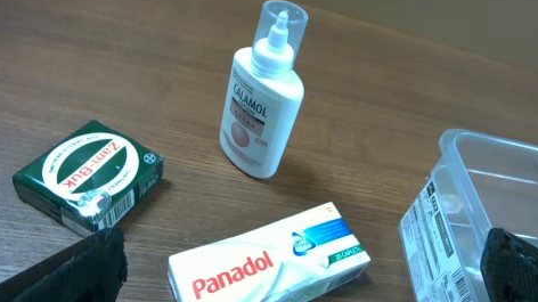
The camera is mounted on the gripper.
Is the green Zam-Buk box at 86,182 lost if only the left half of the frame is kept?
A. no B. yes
A
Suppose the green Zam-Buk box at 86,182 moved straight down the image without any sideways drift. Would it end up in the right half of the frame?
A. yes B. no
B
